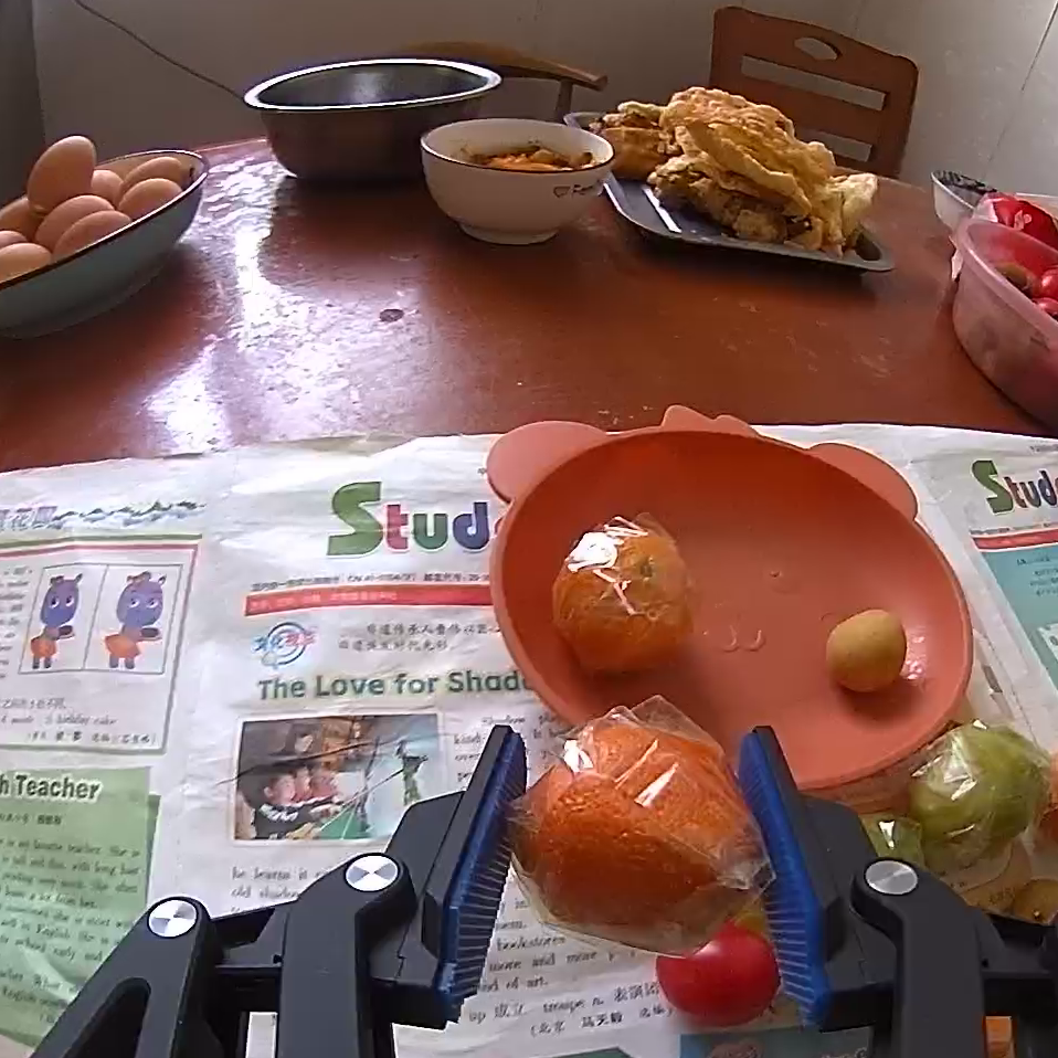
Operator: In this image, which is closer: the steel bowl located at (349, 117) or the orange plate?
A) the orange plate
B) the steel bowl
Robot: A
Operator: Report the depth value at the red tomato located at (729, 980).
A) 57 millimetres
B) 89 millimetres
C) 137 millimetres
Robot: C
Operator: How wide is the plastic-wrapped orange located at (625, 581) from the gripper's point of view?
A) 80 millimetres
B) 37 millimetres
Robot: B
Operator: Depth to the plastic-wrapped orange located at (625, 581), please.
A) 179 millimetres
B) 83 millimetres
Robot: A
